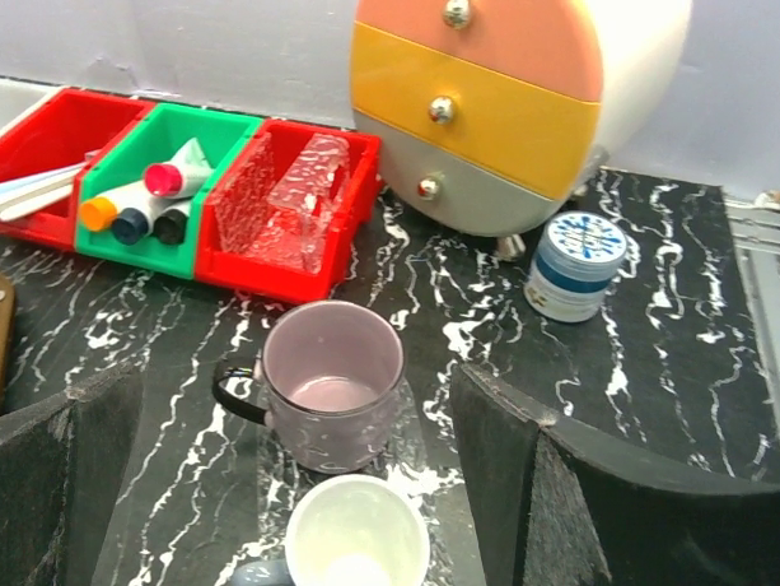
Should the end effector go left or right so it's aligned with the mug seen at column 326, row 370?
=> right
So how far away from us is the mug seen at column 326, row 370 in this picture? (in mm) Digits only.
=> 414
